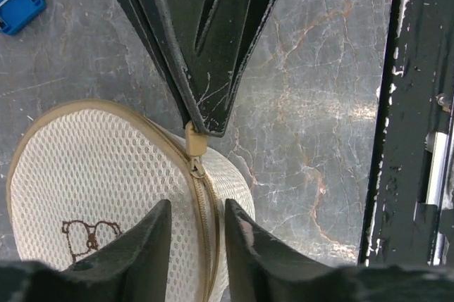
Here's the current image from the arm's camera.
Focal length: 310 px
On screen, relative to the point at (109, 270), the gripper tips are higher.
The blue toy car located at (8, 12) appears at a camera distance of 29.7 cm.
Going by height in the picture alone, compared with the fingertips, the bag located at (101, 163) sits higher.
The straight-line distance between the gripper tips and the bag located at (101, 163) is 6.1 cm.
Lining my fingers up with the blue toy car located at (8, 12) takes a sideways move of 18.6 cm left.
